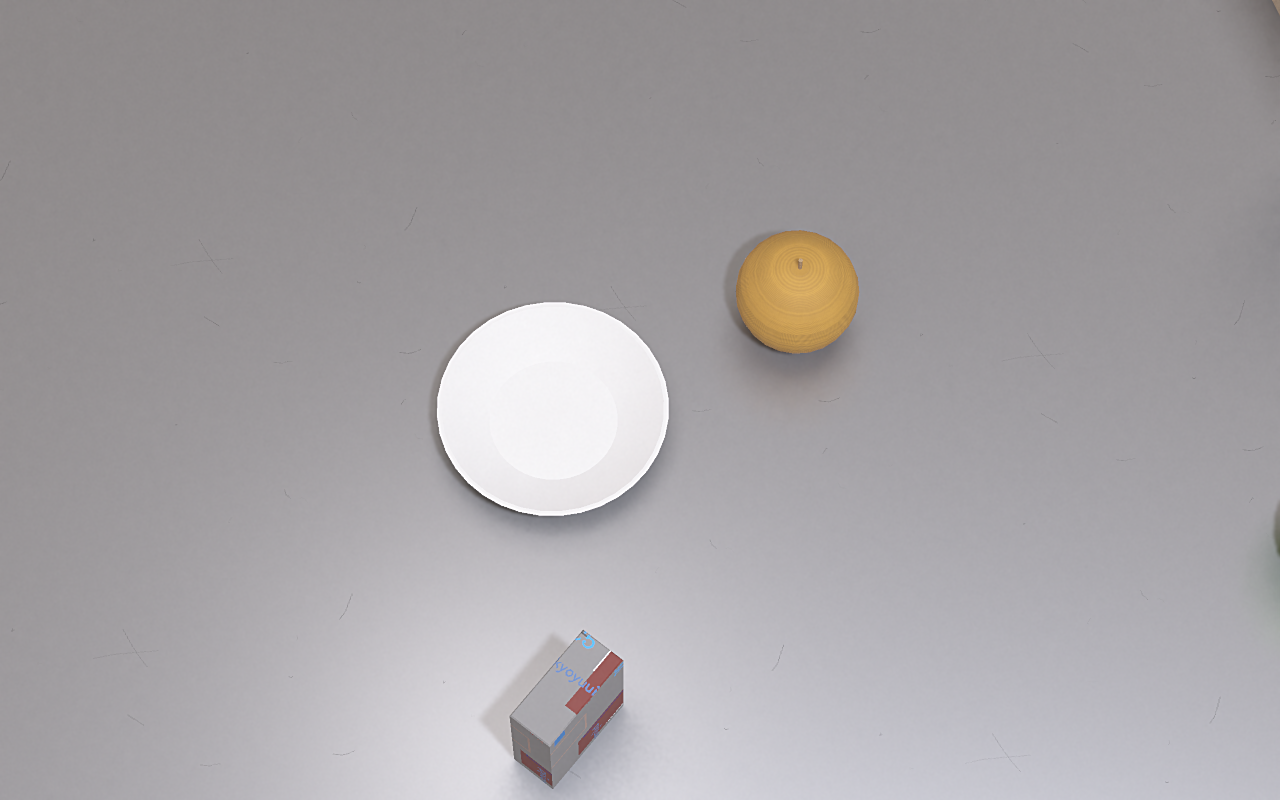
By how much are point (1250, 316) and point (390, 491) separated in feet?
1.790

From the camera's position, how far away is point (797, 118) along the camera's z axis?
2.180m

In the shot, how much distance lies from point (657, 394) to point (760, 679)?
18.7 centimetres

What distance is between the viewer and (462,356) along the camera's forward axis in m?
2.091

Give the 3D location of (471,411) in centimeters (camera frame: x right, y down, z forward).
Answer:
(-10.3, 0.7, 208.9)

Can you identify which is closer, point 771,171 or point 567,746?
point 567,746

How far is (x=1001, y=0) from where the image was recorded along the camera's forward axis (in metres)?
2.215

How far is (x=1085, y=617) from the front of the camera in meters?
2.049

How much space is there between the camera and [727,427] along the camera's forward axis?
6.879 ft

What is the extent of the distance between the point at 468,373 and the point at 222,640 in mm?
222

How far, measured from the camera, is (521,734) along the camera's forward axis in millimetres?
1951

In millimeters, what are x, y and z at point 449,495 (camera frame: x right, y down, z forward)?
(-116, 58, 2079)

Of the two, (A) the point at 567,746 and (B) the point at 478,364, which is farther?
(B) the point at 478,364

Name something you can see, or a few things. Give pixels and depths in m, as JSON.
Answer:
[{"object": "plate", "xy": [552, 409], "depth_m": 2.097}]

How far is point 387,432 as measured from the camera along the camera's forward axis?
2.095 m

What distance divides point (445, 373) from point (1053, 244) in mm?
393

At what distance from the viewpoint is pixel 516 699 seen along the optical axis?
202.8cm
